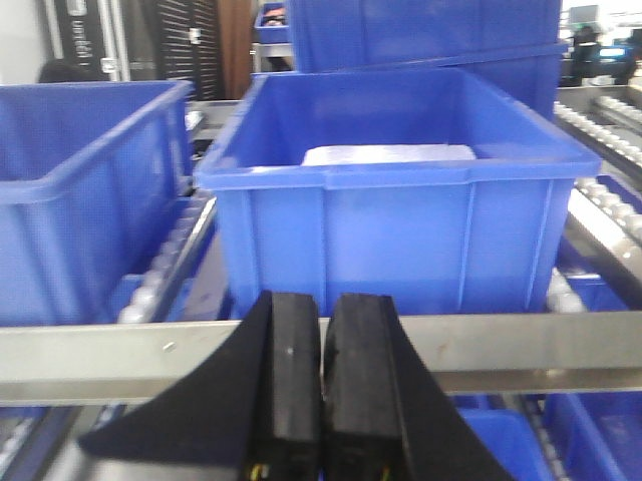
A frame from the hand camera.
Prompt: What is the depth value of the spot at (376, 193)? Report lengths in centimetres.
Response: The depth is 44.6 cm.

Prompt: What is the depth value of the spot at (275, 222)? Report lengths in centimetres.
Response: The depth is 46.2 cm.

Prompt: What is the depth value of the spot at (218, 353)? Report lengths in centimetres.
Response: The depth is 9.0 cm.

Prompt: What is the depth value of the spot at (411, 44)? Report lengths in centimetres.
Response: The depth is 81.8 cm.

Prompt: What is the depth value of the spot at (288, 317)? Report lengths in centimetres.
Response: The depth is 10.8 cm.

